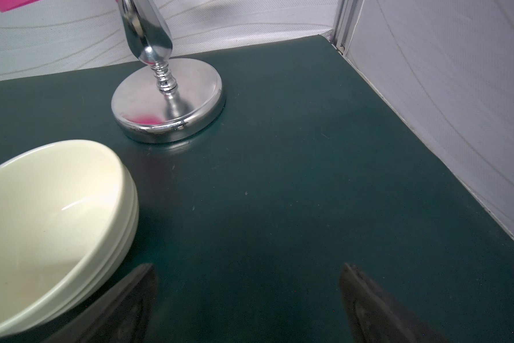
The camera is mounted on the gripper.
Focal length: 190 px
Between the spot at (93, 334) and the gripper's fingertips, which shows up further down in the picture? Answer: The spot at (93, 334).
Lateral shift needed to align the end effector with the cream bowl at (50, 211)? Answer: 15.9 cm left.
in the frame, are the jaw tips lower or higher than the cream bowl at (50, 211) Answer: Lower.
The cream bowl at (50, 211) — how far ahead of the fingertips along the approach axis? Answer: Roughly 6.4 cm.
